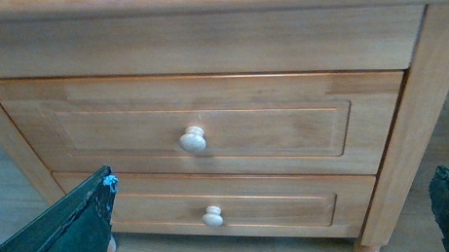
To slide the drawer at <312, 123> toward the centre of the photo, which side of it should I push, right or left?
right
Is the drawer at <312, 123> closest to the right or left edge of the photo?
right
